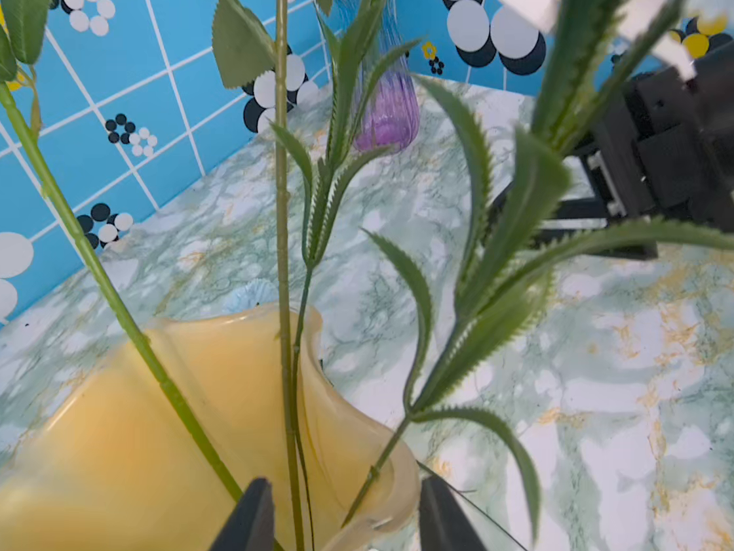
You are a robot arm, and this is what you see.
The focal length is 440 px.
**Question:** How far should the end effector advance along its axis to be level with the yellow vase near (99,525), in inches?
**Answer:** Something like 1.9 in.

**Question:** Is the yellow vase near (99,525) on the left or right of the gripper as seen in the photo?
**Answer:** The answer is left.

